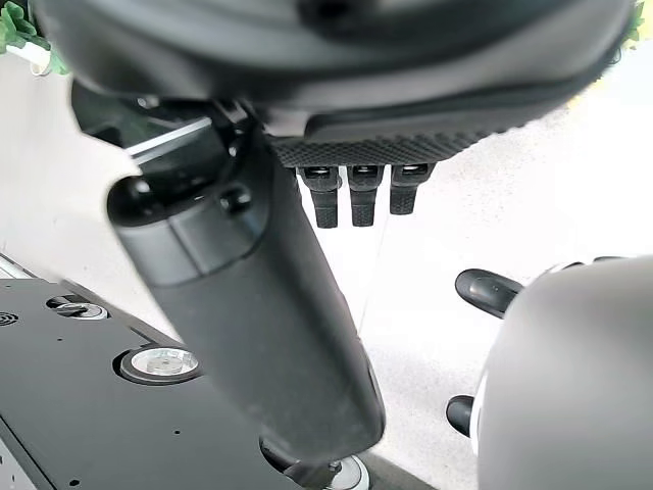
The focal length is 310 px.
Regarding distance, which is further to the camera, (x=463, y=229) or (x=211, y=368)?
(x=463, y=229)

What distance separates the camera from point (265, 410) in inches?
3.18

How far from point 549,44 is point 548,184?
21.53 inches

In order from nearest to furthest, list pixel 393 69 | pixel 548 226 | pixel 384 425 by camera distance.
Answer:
pixel 393 69
pixel 384 425
pixel 548 226

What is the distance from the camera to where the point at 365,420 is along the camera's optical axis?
93mm

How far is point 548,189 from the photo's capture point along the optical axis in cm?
48.7

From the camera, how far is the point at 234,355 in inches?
2.85

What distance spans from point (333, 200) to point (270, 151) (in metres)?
0.090

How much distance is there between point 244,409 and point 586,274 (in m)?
0.110

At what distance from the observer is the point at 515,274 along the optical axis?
50.1 cm

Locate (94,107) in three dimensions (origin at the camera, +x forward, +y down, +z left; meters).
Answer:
(0.054, -0.025, 0.040)

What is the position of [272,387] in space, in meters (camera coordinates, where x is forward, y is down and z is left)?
(0.078, 0.034, 0.013)

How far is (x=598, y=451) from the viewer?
0.243ft

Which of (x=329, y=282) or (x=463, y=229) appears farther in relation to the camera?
(x=463, y=229)

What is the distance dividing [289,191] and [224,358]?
0.137 ft

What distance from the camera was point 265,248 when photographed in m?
0.064

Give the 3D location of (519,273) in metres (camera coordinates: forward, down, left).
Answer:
(0.499, 0.031, -0.314)

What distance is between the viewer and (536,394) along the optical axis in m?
0.086

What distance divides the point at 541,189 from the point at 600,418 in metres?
0.518

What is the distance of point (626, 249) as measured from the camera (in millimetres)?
441

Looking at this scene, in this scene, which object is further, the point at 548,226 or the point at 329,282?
the point at 548,226

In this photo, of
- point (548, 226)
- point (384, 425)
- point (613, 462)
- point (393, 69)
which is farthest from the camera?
point (548, 226)

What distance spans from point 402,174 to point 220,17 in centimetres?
10.3
